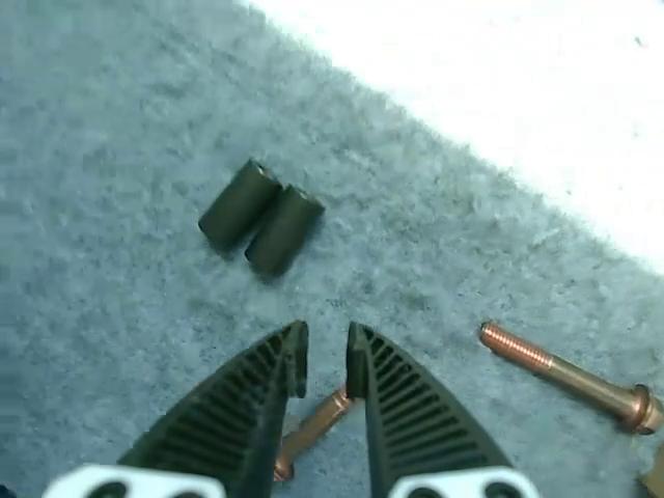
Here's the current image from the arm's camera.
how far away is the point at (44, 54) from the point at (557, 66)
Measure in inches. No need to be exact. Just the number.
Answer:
8
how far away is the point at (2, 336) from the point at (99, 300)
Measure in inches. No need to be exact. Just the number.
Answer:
2
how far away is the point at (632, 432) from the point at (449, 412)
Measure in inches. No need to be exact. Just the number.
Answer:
6
